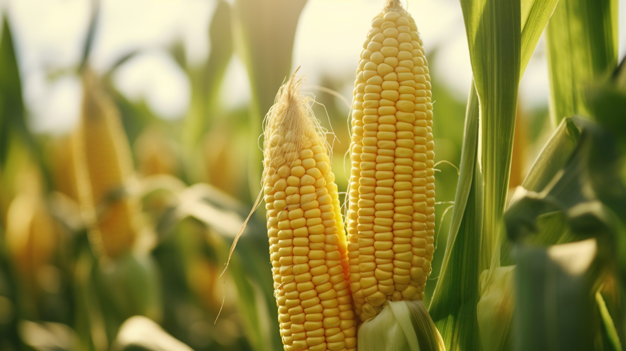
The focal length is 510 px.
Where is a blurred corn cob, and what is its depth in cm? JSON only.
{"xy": [104, 173], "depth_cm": 46.2}
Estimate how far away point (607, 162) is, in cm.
15.4
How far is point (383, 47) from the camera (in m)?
0.219
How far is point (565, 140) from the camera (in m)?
0.215
